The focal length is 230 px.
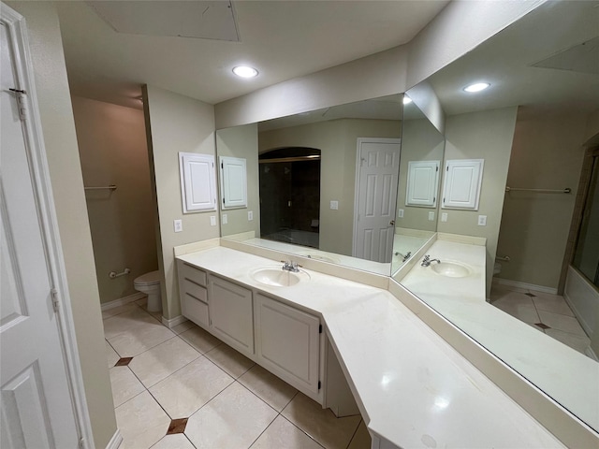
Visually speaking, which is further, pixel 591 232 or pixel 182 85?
pixel 182 85

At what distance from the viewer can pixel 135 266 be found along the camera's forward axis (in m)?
2.91

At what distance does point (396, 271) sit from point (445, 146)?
84 cm

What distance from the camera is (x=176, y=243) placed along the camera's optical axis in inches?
89.9

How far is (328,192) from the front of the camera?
2.02 m

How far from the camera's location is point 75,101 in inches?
90.0

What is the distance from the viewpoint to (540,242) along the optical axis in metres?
0.87

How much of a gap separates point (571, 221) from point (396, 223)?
2.74 ft

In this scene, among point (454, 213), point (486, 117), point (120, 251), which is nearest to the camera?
point (486, 117)

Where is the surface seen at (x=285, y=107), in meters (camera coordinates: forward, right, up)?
(1.87, -0.11, 0.97)

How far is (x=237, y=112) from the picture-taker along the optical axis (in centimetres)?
222

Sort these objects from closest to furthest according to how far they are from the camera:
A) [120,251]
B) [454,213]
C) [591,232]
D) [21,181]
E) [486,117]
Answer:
[591,232] < [21,181] < [486,117] < [454,213] < [120,251]

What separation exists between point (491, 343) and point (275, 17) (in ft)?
5.73

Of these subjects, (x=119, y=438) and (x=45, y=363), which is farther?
(x=119, y=438)

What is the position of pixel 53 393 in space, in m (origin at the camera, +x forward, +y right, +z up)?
(0.96, -1.04, -0.71)

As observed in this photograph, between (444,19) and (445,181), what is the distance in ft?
2.54

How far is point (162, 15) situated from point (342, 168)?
4.64ft

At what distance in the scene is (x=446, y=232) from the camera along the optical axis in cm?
134

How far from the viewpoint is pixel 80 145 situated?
237 centimetres

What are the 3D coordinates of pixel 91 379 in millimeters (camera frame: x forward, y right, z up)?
(1146, -1050, -781)

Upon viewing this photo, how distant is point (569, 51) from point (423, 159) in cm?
85

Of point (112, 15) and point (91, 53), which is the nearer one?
point (112, 15)

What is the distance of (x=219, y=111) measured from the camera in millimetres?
2365
